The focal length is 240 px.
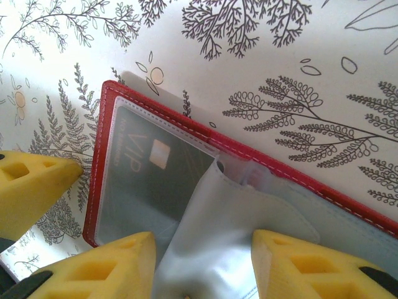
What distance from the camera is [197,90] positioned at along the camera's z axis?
0.10 meters

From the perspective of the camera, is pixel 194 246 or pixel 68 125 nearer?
pixel 194 246

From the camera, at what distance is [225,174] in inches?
3.36

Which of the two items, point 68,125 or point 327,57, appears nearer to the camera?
point 327,57

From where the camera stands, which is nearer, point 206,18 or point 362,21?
point 362,21

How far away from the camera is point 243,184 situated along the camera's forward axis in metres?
0.08

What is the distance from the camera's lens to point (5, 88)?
177mm

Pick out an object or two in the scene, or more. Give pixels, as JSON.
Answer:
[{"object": "clear sleeve leaf", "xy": [212, 212]}]

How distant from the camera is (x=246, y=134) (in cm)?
9.1

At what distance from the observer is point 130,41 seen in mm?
109

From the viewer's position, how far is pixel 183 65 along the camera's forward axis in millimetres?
98

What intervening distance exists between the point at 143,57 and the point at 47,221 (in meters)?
0.16

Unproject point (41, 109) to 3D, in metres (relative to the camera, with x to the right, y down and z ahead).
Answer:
(-0.105, -0.026, 0.158)

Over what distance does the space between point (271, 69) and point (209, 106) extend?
0.03 m

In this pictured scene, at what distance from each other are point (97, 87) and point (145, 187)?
0.06 metres

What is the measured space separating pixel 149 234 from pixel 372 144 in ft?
0.26

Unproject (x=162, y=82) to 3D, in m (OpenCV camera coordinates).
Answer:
(-0.017, -0.029, 0.105)

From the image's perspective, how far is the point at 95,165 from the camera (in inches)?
5.13
